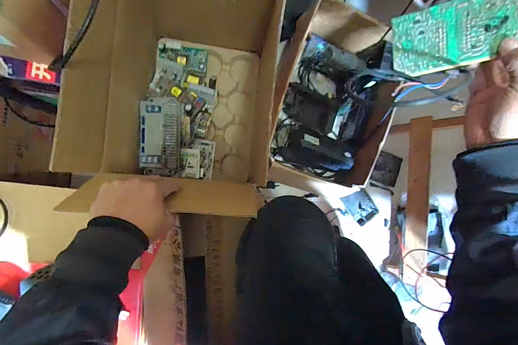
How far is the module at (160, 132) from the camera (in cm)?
64.2
